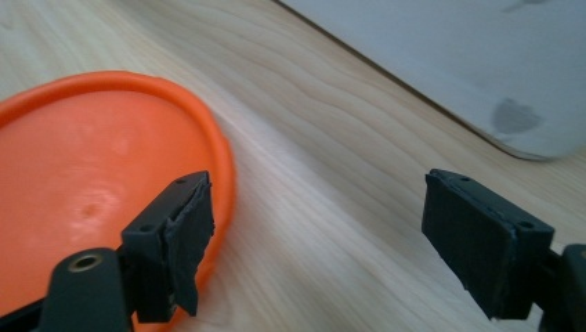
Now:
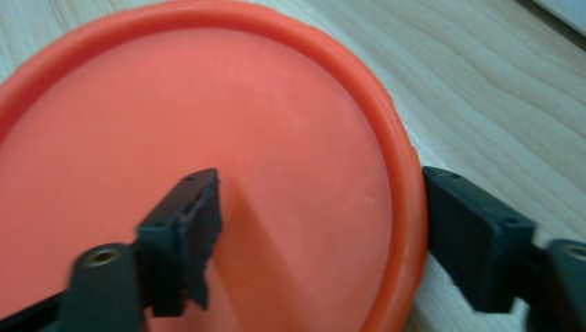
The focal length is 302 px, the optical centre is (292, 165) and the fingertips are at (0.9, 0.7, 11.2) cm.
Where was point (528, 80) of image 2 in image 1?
[332, 90]
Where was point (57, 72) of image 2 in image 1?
out of view
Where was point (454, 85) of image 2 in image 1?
[281, 100]
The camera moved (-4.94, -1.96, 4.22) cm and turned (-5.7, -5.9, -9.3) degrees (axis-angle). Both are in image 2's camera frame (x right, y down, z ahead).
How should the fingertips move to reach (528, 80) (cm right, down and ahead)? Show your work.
Match in image 1: (332, 90)
Lens distortion: small
Corrected for the turn = (332, 90) rotated by (5.7, 5.9, 9.3) degrees = (381, 66)
Shift in x = 381 − 528 = -147 px
Pixels from centre = 381 − 292 = 89 px
Depth = (focal length × move right − pixels from centre × move ahead) ÷ shift = (302 × (-4.94) − 89 × 4.22) ÷ (-147) = (-1491.88 − 375.58) ÷ (-147) = -1867.46 ÷ (-147) = 12.7 cm
Right of the camera ≈ 10.1 cm
Down from the camera ≈ -3.6 cm
Offset = (right, down, depth) − fingertips = (10.1, -3.6, 12.7) − (0.9, 0.7, 11.2) = (9.2, -4.3, 1.5) cm
Between the fingers? no
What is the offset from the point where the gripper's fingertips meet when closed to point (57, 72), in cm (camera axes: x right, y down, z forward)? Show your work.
Match in image 1: out of view, so can't triangulate
Depth by eye ≈ 11.6 cm
Right of the camera ≈ -9.2 cm
Down from the camera ≈ -3.6 cm
Offset = (right, down, depth) − fingertips = (-9.2, -3.6, 11.6) − (0.9, 0.7, 11.2) = (-10.1, -4.3, 0.4) cm
Between the fingers? no
